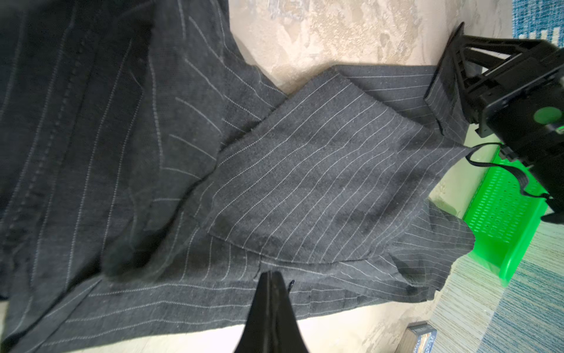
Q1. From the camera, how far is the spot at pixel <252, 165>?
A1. 0.141 m

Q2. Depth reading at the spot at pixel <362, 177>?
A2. 0.200 m

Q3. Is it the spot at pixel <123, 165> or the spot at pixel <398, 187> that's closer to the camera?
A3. the spot at pixel <123, 165>

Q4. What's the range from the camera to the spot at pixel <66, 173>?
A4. 0.090 m

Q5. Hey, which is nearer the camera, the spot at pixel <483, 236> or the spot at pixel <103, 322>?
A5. the spot at pixel <103, 322>

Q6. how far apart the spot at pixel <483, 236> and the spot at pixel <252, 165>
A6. 0.616 m

